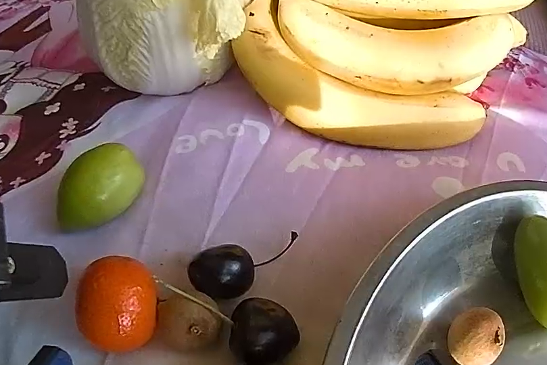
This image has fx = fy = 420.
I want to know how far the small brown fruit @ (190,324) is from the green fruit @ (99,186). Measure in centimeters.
8.7 centimeters
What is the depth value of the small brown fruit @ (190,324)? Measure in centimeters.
16.1 centimeters
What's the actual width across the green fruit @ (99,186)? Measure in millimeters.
52 millimeters
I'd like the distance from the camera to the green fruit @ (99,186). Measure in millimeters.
199 millimeters
